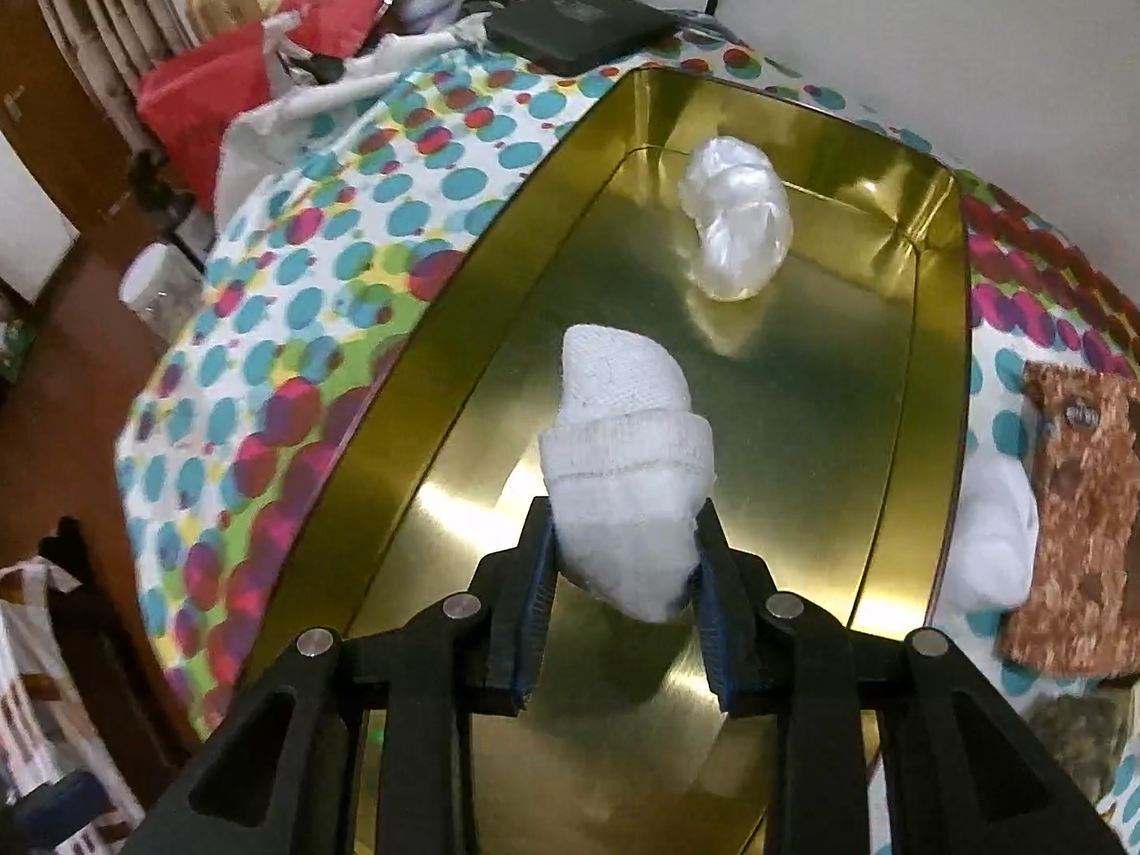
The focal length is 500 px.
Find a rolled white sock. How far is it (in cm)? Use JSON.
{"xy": [623, 420], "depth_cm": 11.3}
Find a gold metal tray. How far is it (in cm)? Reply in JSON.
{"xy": [904, 404], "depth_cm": 16.8}
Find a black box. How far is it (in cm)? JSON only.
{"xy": [574, 30], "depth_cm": 27.0}
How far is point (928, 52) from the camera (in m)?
0.208
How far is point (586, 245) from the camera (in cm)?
20.5
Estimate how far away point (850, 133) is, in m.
0.175
